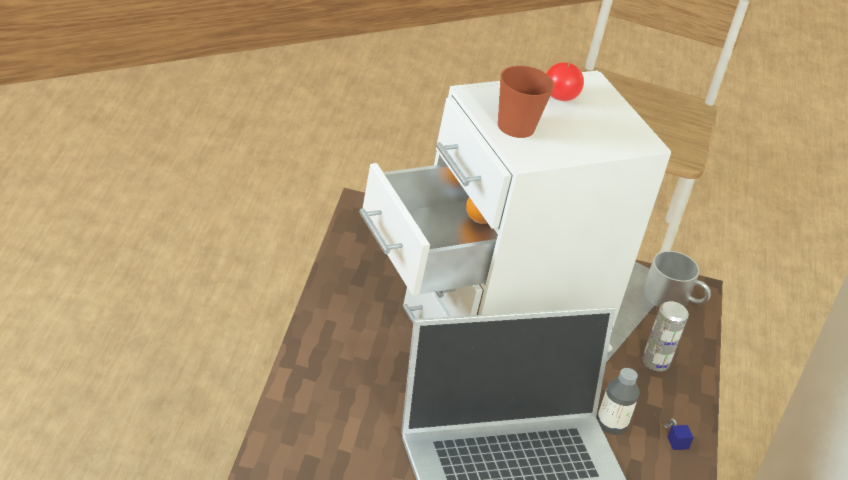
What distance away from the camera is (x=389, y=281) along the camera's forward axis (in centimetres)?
277.2

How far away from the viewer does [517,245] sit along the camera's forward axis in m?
2.37

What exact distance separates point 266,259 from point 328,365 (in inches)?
66.78

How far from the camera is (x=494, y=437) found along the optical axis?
8.129ft

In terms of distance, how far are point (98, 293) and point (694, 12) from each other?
1894 millimetres

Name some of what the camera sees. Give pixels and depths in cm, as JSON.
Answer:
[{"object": "laptop", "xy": [509, 396], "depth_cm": 248.2}, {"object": "block", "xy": [680, 437], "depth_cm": 252.7}]

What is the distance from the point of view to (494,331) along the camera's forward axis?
2411 millimetres

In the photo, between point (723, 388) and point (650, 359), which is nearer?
point (650, 359)

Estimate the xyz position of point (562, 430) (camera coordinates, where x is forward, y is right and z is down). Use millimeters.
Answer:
(2518, 240, 329)

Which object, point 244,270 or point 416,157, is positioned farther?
point 416,157

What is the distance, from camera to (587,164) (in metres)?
2.31

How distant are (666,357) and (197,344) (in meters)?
1.63

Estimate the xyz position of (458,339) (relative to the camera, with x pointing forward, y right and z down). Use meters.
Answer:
(2.396, 0.057, 0.164)

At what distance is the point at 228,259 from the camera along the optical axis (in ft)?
13.79

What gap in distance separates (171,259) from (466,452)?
6.294ft

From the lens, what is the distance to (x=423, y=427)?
245.7 centimetres

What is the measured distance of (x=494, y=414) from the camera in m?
2.49

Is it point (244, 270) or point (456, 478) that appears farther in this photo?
point (244, 270)
